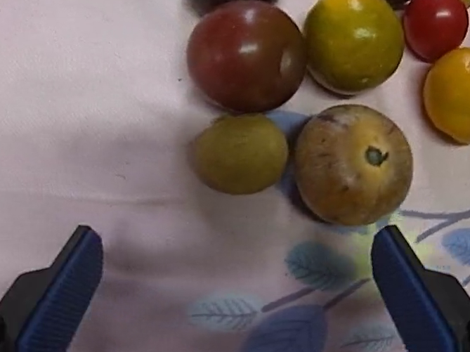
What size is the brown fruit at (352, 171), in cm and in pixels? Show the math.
Actual span ~ 4.0 cm
Endpoints: (352, 104), (352, 226)
Span in pixels = 226 - 104 = 122 px
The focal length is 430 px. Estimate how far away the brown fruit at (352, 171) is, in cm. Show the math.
Depth = focal length * actual span / span in pixels = 430 * 4.0 / 122 = 14.1 cm
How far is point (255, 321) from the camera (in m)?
0.14
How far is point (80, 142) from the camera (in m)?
0.15
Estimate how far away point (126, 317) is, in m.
0.13
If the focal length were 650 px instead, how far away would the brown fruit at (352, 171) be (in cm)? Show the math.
Depth = focal length * actual span / span in pixels = 650 * 4.0 / 122 = 21.3 cm
